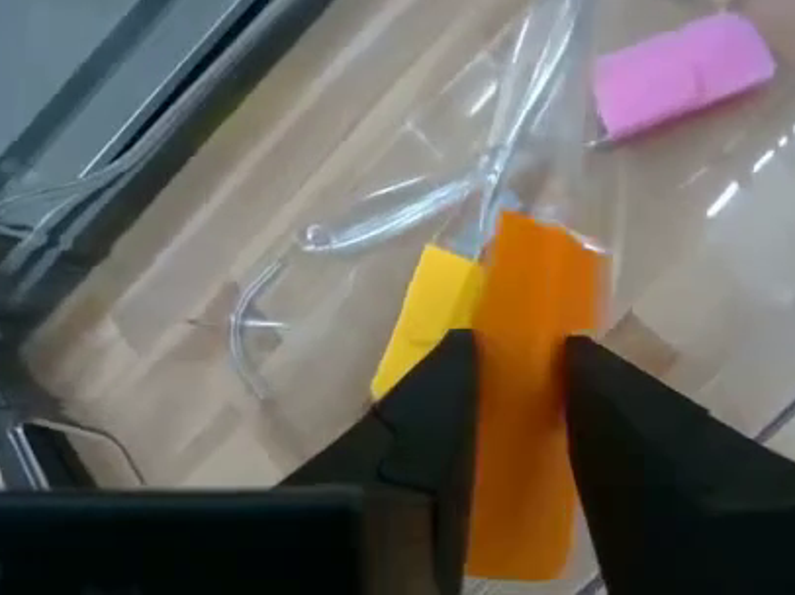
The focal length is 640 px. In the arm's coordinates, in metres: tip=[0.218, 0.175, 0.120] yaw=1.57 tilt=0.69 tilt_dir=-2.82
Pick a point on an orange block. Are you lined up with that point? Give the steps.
Orange block: at (527, 380)
Going straight down, the gripper lands at: (520, 362)
Error right in the picture ≈ 0.003 m
Error up in the picture ≈ -0.004 m
Picture right, in the arm's axes = (cos(yaw), sin(yaw)) = (cos(1.57), sin(1.57)) = (0.001, 1.000)
Picture up, in the arm's axes = (-sin(yaw), cos(yaw)) = (-1.000, 0.001)
Move = error right × picture right + error up × picture up = 0.003 × (0.001, 1.000) + (-0.004) × (-1.000, 0.001) = (0.004, 0.003) m
New position = tip + move = (0.218, 0.175) + (0.004, 0.003) = (0.222, 0.178) m
Distance to move = √(0.004² + 0.003²) = 0.005 m
Lined up (within 0.02 m)? 0.005 < 0.02, so yes
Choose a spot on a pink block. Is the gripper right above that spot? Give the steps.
Pink block: at (680, 71)
Going straight down, the gripper lands at: (520, 362)
Error right in the picture ≈ 0.046 m
Error up in the picture ≈ 0.124 m
Picture right, in the arm's axes = (cos(yaw), sin(yaw)) = (cos(1.57), sin(1.57)) = (0.001, 1.000)
Picture up, in the arm's axes = (-sin(yaw), cos(yaw)) = (-1.000, 0.001)
Move = error right × picture right + error up × picture up = 0.046 × (0.001, 1.000) + 0.124 × (-1.000, 0.001) = (-0.124, 0.046) m
New position = tip + move = (0.218, 0.175) + (-0.124, 0.046) = (0.094, 0.221) m
Distance to move = √((-0.124)² + 0.046²) = 0.132 m
Lined up (within 0.02 m)? 0.132 ≥ 0.02, so no
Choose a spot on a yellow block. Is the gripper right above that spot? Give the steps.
Yellow block: at (427, 312)
Going straight down, the gripper lands at: (520, 362)
Error right in the picture ≈ -0.057 m
Error up in the picture ≈ 0.038 m
Picture right, in the arm's axes = (cos(yaw), sin(yaw)) = (cos(1.57), sin(1.57)) = (0.001, 1.000)
Picture up, in the arm's axes = (-sin(yaw), cos(yaw)) = (-1.000, 0.001)
Move = error right × picture right + error up × picture up = -0.057 × (0.001, 1.000) + 0.038 × (-1.000, 0.001) = (-0.038, -0.057) m
New position = tip + move = (0.218, 0.175) + (-0.038, -0.057) = (0.180, 0.118) m
Distance to move = √((-0.038)² + (-0.057)²) = 0.069 m
Lined up (within 0.02 m)? 0.069 ≥ 0.02, so no
